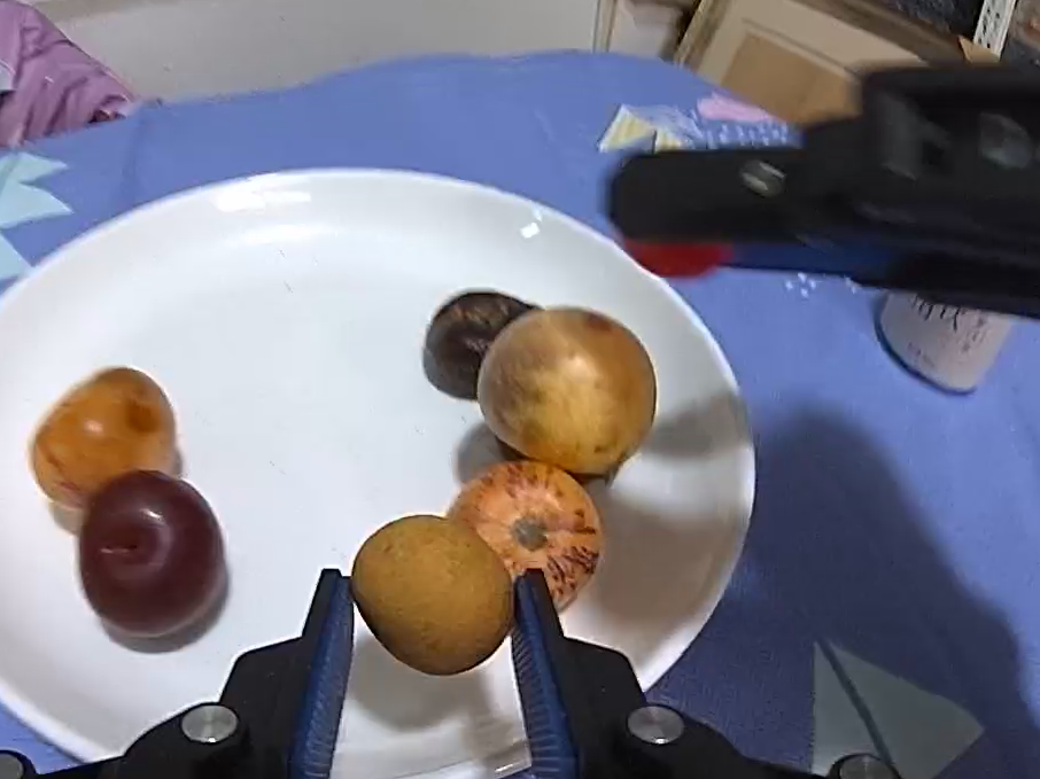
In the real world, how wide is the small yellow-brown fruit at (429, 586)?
2.4 cm.

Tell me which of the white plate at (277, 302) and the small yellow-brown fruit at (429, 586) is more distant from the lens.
The white plate.

